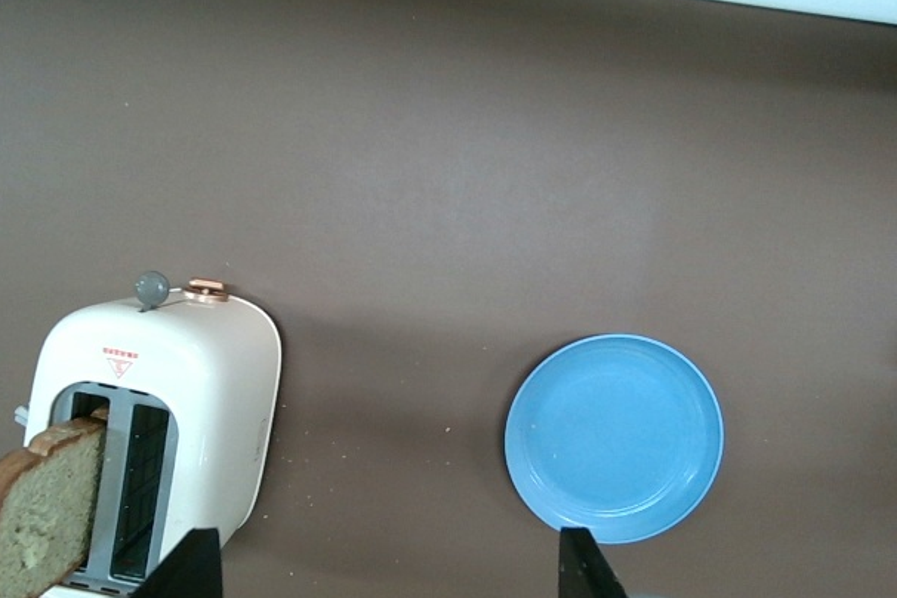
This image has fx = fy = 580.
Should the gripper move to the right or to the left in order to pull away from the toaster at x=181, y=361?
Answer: right
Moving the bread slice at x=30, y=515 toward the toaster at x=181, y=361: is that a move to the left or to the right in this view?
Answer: right
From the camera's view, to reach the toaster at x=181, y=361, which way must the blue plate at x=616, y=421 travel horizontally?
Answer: left
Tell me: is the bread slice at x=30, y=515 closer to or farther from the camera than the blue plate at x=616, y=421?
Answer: closer
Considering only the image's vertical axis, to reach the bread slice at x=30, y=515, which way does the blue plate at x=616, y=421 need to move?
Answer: down
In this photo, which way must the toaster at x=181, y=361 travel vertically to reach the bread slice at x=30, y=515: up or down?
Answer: down
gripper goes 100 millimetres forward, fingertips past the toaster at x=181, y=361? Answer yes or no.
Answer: no
